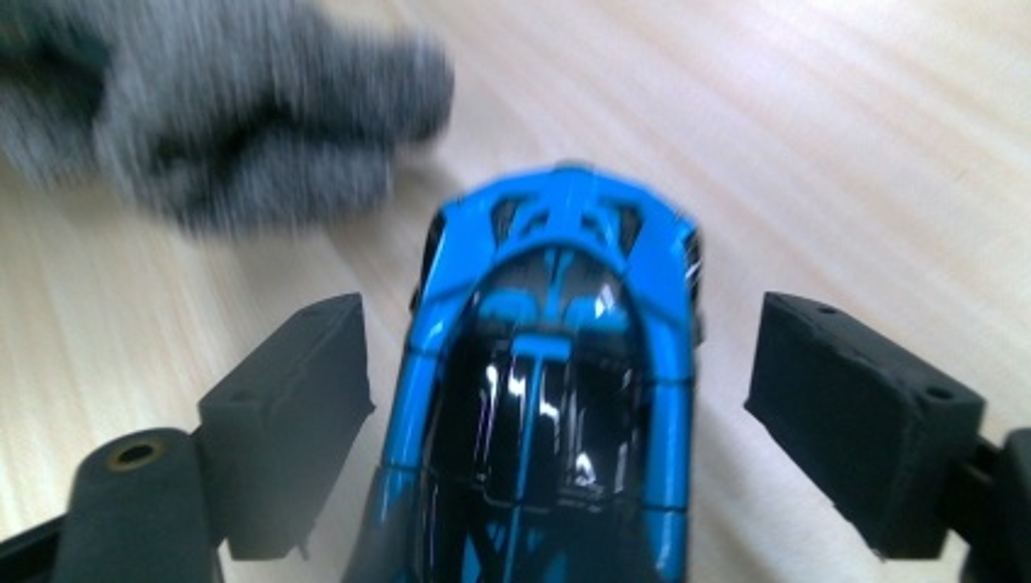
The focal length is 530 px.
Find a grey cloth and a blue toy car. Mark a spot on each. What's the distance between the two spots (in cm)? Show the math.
Grey cloth: at (241, 108), depth ~ 11.9 cm
Blue toy car: at (531, 479), depth ~ 9.2 cm
Gap in the image plane ~ 9.8 cm
Depth gap = 11.9 - 9.2 = 2.7 cm
Total distance = sqrt(gap in the image plane**2 + depth gap**2) = sqrt(9.8**2 + 2.7**2) = 10.2 cm
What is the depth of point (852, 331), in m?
0.073
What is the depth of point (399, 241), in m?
0.161
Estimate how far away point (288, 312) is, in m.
0.155
